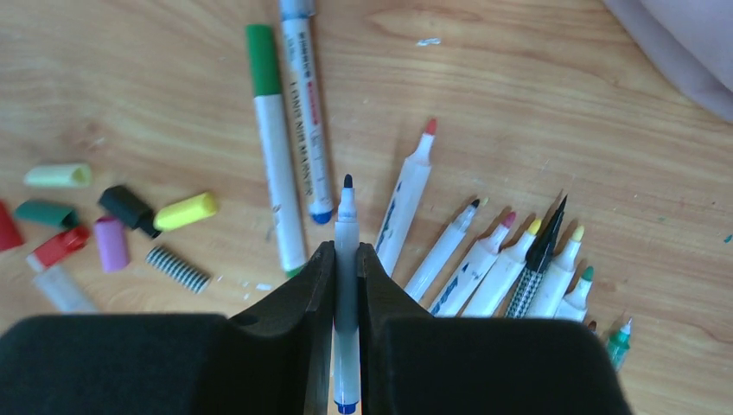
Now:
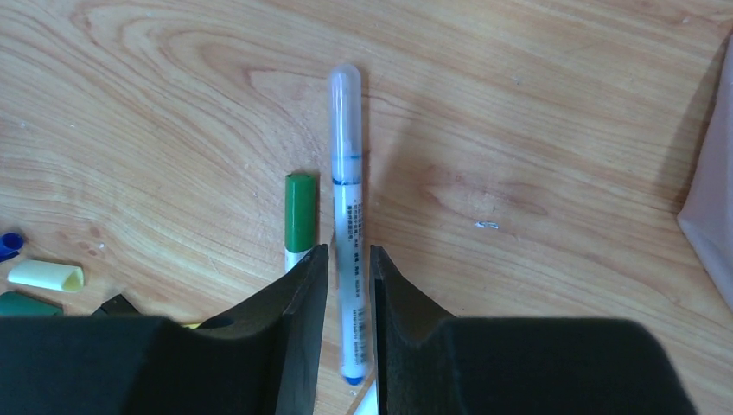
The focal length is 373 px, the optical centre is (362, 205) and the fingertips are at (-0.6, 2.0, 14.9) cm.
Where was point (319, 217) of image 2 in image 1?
[280, 67]
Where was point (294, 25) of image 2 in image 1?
out of view
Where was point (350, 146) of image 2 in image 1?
out of view
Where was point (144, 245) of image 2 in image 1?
[137, 132]
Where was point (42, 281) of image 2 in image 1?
[53, 177]
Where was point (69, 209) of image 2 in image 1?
[68, 110]
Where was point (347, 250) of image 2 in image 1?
[304, 96]
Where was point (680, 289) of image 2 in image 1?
[616, 68]
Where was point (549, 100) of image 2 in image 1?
out of view
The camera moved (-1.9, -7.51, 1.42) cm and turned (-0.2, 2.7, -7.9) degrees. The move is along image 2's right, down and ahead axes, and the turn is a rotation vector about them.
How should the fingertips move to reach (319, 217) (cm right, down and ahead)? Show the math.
Same point in image 1: (280, 67)
Lens distortion: small
Corrected for the turn = (280, 67) rotated by (0.2, -2.7, 7.9) degrees = (281, 53)
Parallax in y = 53 − 217 = -164 px
Pixels from centre = 53 − 205 = -152 px
Depth = (focal length × move down − pixels from centre × move ahead) ÷ parallax = (373 × (-7.51) − (-152) × 1.42) ÷ (-164) = (-2801.23 − (-215.84)) ÷ (-164) = -2585.39 ÷ (-164) = 15.8 cm
Right of the camera = (x − centre x) × depth ÷ focal length = (319 − 362) × 15.8 ÷ 373 = -1.8 cm
Down from the camera = (y − centre y) × depth ÷ focal length = (217 − 205) × 15.8 ÷ 373 = 0.5 cm
Offset = (right, down, depth) − fingertips = (-1.8, 0.5, 15.8) − (-0.6, 2.0, 14.9) = (-1.2, -1.5, 0.9) cm
Would closing now pinch that exact spot? no
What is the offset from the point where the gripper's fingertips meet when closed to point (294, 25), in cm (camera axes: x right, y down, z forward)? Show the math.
Same point in image 1: out of view, so can't triangulate
Depth by eye ≈ 13.8 cm
Right of the camera = (x − centre x) × depth ÷ focal length = (294 − 362) × 13.8 ÷ 373 = -2.5 cm
Down from the camera = (y − centre y) × depth ÷ focal length = (25 − 205) × 13.8 ÷ 373 = -6.7 cm
Offset = (right, down, depth) − fingertips = (-2.5, -6.7, 13.8) − (-0.6, 2.0, 14.9) = (-1.9, -8.7, -1.1) cm
Would closing now pinch that exact spot? no
